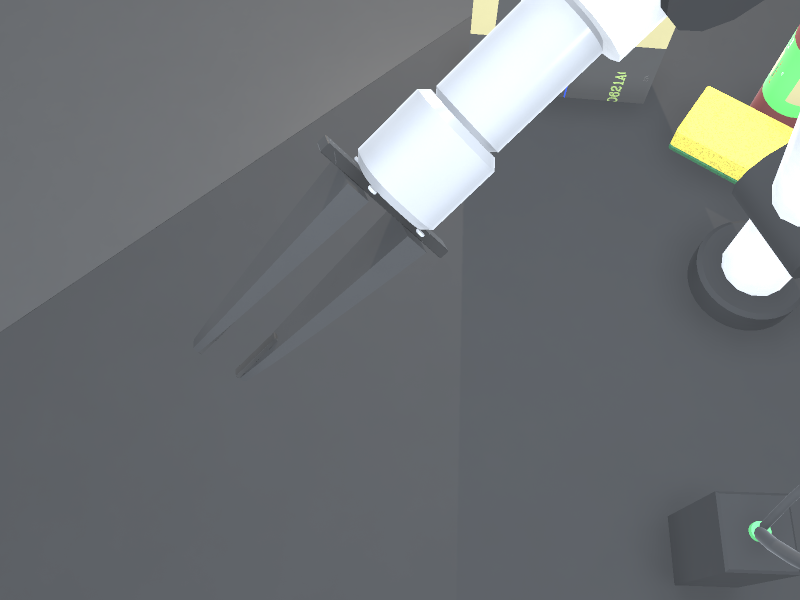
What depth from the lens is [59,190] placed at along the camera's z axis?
1.526m

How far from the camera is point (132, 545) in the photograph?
669 mm

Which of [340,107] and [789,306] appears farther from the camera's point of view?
[340,107]

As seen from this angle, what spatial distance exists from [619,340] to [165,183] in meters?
1.064

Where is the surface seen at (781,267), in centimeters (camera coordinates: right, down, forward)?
(32.1, -2.7, 66.2)

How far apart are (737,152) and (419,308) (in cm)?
35.3

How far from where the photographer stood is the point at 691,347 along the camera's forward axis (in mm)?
733

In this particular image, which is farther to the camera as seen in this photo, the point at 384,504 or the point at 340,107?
the point at 340,107

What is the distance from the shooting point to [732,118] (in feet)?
2.618

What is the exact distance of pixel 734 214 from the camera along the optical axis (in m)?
0.790

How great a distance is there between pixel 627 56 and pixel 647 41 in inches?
1.04

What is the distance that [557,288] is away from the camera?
0.760m

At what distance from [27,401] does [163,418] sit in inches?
5.06

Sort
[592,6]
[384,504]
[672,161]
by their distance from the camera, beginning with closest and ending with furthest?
[592,6] → [384,504] → [672,161]

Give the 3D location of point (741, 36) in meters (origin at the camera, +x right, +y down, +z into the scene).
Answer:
(0.382, -0.295, 0.882)

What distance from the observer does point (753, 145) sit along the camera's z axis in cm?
78.4

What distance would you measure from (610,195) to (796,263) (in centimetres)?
22.8

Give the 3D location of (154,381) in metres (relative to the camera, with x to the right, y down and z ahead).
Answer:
(-0.227, 0.075, 0.728)

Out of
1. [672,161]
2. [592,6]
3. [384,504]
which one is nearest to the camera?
[592,6]

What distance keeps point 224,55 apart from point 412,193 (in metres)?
1.421

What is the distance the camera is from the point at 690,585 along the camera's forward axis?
644 millimetres

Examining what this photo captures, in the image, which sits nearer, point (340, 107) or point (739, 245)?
point (739, 245)

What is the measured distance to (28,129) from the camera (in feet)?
5.202
